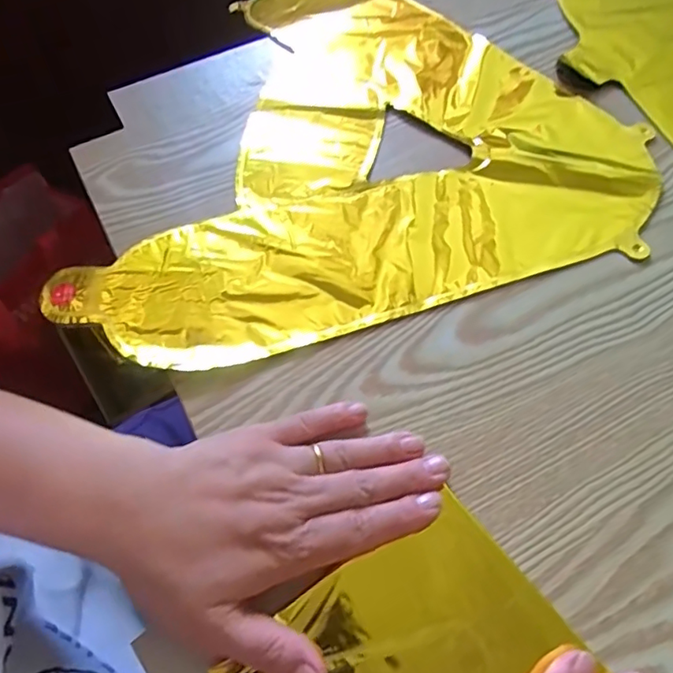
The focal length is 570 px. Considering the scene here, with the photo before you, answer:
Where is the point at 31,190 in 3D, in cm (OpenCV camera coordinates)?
(-45.9, -22.0, 83.9)

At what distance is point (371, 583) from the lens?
289 millimetres

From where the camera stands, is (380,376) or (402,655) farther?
(380,376)

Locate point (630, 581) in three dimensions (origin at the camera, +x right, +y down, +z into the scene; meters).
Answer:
(0.145, 0.121, 0.285)

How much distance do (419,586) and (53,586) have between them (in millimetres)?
219

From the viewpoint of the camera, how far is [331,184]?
15.37 inches

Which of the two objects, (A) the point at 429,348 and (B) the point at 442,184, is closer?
(A) the point at 429,348

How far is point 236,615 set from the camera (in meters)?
0.247

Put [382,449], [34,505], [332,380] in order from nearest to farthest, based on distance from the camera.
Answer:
[34,505] < [382,449] < [332,380]

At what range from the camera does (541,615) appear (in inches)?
10.82

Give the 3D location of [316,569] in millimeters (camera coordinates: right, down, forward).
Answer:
(-10, 111, 271)

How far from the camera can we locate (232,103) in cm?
42.7

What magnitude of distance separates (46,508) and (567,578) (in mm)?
245

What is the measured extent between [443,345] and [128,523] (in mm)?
197

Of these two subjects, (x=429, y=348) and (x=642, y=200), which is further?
(x=642, y=200)

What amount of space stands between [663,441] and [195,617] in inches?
10.26

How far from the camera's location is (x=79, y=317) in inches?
13.14

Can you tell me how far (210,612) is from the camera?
24.3 cm

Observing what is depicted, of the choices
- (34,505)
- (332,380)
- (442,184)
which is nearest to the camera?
(34,505)

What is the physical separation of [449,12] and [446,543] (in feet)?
1.417

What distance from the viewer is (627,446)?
0.316 metres

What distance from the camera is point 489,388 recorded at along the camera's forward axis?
0.330 m

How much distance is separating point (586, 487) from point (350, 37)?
14.95 inches
